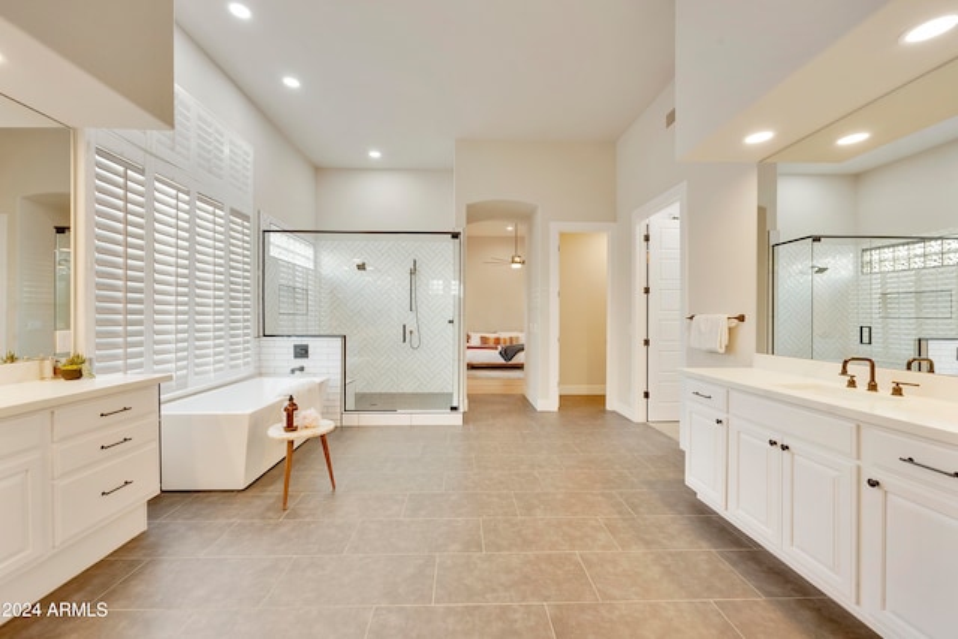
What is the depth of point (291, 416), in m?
2.70
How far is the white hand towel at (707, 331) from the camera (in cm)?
307.8
